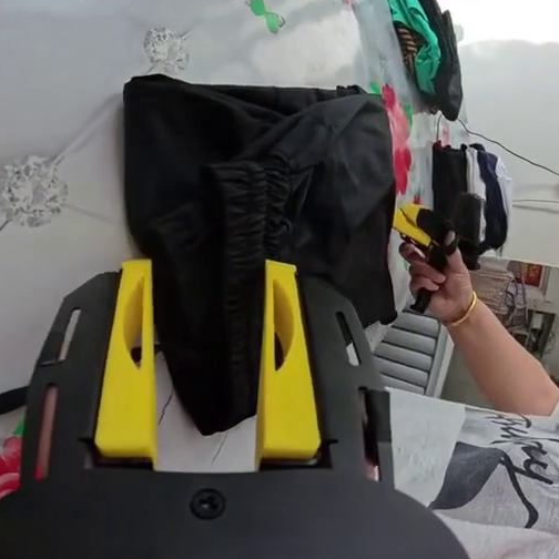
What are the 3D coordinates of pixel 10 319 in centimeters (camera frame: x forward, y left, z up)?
(12.4, 14.1, -2.4)

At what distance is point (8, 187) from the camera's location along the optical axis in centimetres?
11.3

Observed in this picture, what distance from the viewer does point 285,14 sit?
0.27m

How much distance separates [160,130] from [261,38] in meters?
0.17

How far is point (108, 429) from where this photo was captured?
0.06 m

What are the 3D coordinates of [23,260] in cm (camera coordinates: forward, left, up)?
(12.7, 13.3, 0.9)

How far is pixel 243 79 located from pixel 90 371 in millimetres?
259

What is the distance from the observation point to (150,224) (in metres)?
0.17

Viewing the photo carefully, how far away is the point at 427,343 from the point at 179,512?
1.93m

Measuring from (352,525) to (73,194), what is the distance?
0.607 ft

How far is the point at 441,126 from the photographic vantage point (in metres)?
0.99

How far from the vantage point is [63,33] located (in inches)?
4.54

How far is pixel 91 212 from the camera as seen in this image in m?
0.15

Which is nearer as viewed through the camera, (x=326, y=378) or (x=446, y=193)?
(x=326, y=378)

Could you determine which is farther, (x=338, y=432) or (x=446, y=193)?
(x=446, y=193)

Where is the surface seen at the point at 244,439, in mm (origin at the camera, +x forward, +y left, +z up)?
(305, 31, -169)

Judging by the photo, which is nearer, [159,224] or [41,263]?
[41,263]

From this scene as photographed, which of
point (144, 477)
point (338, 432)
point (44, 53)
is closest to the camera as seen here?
point (144, 477)

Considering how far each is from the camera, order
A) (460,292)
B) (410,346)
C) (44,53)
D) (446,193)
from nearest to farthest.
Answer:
(44,53)
(460,292)
(446,193)
(410,346)

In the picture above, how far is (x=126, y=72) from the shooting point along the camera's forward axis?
0.15 m

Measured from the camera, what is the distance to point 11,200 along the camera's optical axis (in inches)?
4.57

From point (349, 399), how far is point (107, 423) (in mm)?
60
